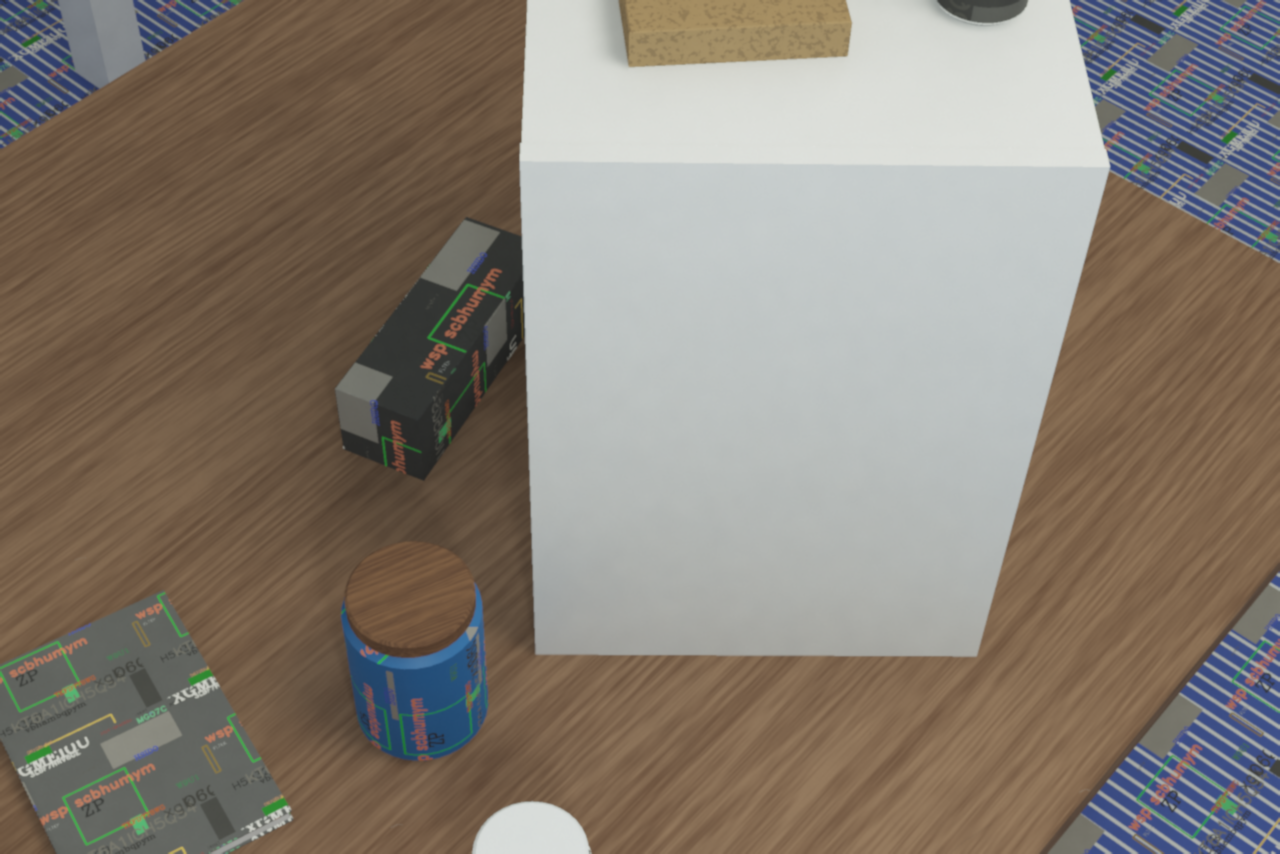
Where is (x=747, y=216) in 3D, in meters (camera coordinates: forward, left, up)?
(1.055, -0.057, 0.111)

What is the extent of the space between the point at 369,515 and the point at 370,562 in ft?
0.643

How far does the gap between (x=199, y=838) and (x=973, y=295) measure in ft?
1.940

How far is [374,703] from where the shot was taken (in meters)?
1.268

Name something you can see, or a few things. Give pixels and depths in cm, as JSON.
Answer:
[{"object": "jar", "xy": [416, 650], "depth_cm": 121.6}]

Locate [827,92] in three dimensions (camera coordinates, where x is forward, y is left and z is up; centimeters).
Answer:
(106.4, -10.0, 17.8)

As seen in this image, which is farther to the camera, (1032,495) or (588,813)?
(1032,495)

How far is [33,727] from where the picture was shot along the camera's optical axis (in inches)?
51.58

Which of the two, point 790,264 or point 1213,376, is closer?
point 790,264

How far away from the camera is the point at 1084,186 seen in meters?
1.040

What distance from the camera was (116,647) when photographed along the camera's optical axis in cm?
135.2

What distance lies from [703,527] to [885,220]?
11.11 inches

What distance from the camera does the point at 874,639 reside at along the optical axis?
4.463ft

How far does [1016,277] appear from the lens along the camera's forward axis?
1092 mm

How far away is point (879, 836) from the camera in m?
1.286

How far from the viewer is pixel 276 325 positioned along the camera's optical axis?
1563mm

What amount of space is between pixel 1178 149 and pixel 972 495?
1.656 m

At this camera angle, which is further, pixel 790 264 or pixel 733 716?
pixel 733 716
